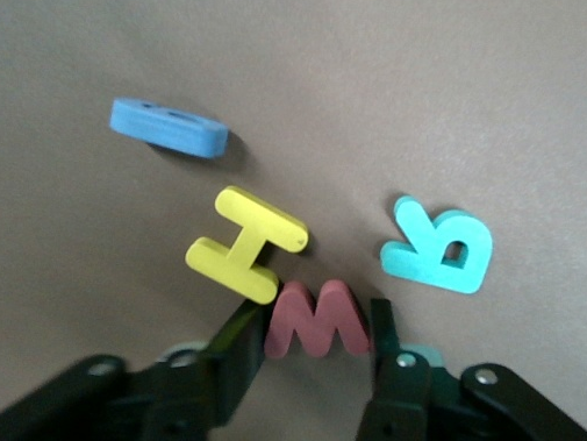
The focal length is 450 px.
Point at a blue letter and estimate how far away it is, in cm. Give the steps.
Location: (167, 125)
Endpoints: (111, 112), (227, 144)
Apparent size = √((227 − 111)² + (144 − 112)²) = 120 px
Physical size ≈ 3.2 cm
Depth = focal length × physical size ÷ apparent size = 450 × 3.2 ÷ 120 = 12.0 cm
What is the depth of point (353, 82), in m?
0.141
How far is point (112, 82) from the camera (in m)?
0.138
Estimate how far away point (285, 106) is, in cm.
14.1
